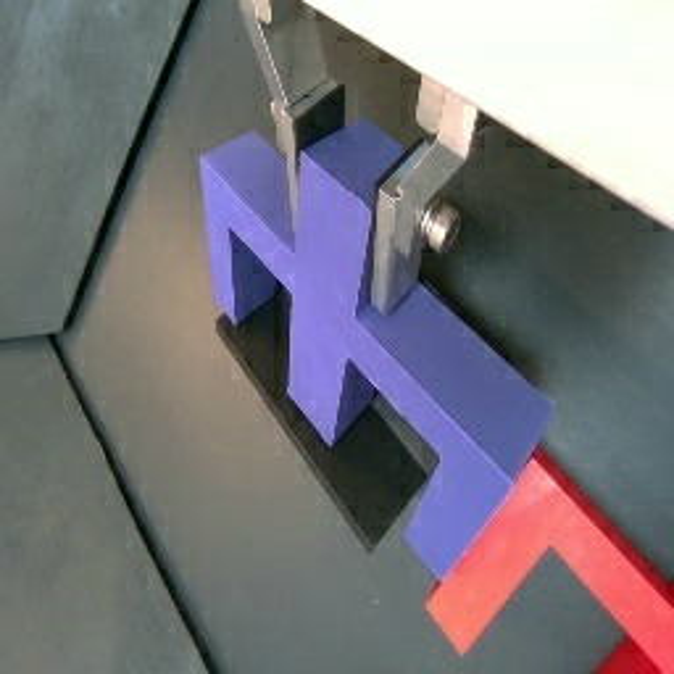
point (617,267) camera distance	6.7 inches
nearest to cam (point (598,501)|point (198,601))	point (598,501)
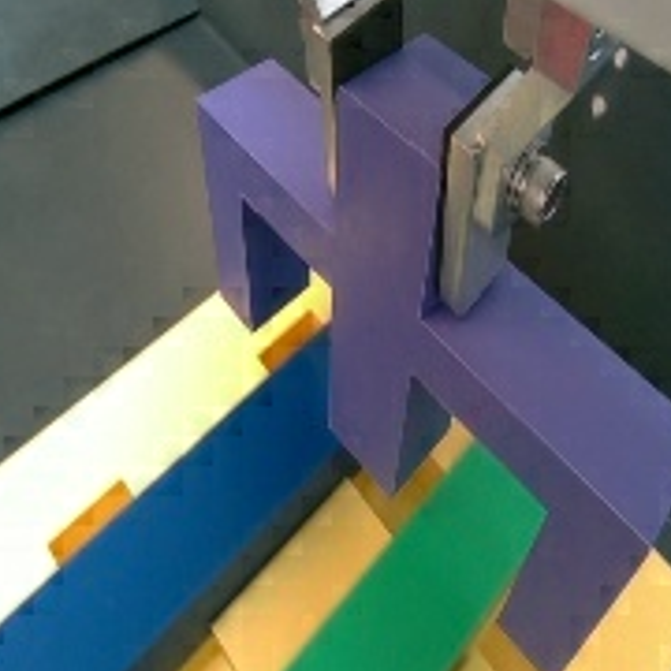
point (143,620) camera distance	7.6 inches
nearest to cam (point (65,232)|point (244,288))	point (244,288)
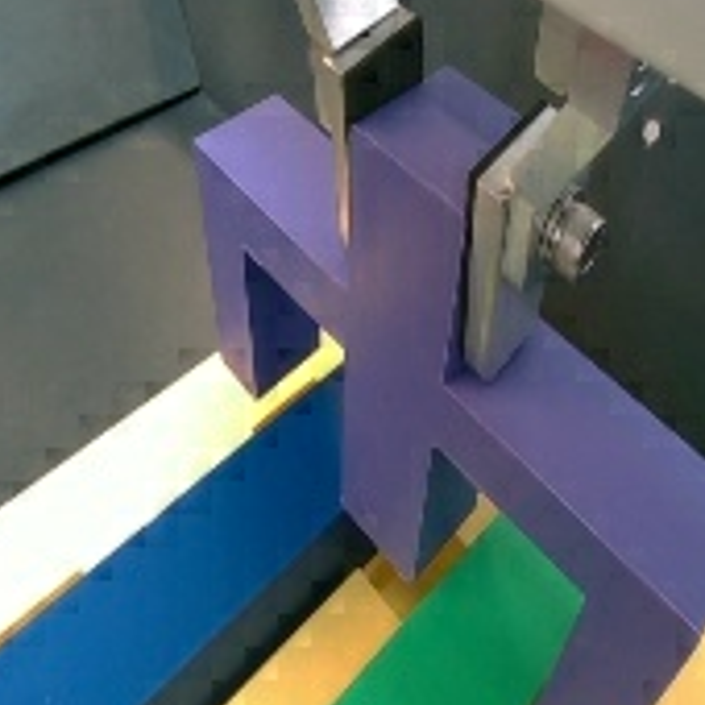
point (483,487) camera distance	5.5 inches
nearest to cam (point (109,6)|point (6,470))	point (6,470)
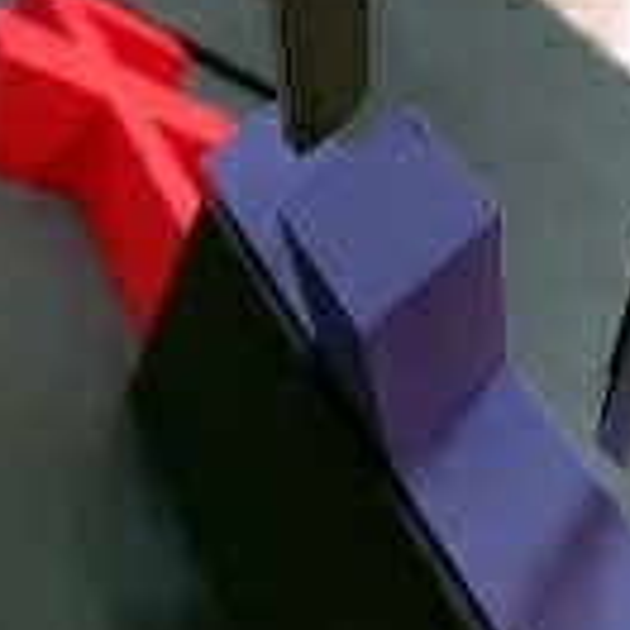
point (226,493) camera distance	7.0 inches
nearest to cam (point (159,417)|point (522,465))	point (522,465)
